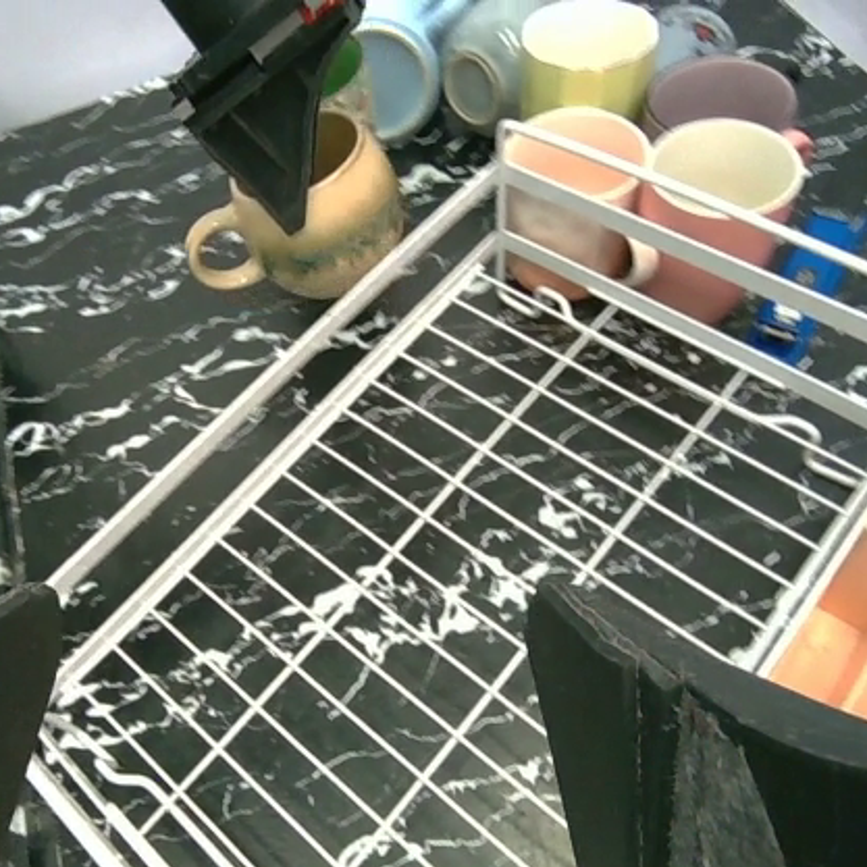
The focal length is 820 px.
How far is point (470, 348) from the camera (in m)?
0.55
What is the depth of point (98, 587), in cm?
49.9
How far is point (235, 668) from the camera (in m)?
0.46
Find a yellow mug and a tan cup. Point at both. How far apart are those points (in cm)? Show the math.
Yellow mug: at (591, 50), depth: about 51.3 cm
Tan cup: at (350, 233), depth: about 47.3 cm
Gap across the image: about 20.2 cm
Depth gap = 51.3 - 47.3 = 4.0 cm
Distance = sqrt(gap across the image^2 + depth gap^2) = sqrt(20.2^2 + 4.0^2) = 20.6 cm
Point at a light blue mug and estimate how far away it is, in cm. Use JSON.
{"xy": [402, 32], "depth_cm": 58.7}
